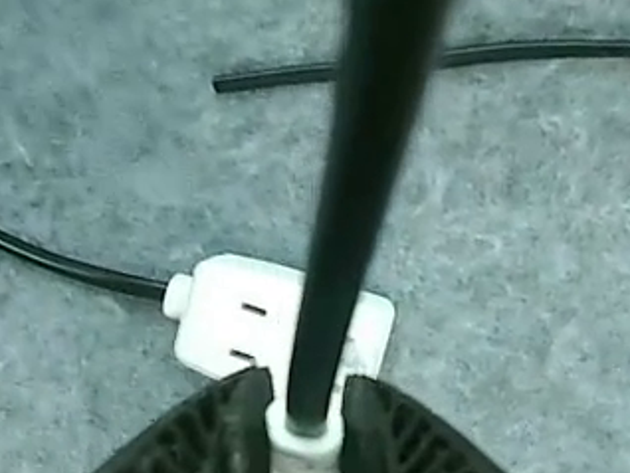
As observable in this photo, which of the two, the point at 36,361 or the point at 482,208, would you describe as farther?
the point at 36,361

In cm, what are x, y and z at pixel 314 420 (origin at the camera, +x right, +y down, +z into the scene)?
(0.0, 2.4, 11.6)

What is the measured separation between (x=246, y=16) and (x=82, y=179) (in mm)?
61

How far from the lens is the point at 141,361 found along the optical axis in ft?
0.789

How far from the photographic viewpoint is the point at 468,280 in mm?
220

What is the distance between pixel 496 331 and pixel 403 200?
0.040 metres

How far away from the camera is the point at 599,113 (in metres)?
0.208

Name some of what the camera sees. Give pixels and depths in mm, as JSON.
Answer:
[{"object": "small white plug", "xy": [298, 446], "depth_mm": 118}]

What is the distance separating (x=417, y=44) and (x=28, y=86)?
0.198 metres

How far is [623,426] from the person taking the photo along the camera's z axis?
21.7cm

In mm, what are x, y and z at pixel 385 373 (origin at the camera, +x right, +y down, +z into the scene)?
(18, 35, 227)

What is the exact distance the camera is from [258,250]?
0.754 feet

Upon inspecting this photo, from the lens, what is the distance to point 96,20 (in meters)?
0.230

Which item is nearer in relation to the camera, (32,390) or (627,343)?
(627,343)

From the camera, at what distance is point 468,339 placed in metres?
0.222

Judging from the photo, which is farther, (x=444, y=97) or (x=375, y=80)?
(x=444, y=97)

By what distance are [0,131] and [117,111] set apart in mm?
33

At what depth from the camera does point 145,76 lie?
22.9 centimetres
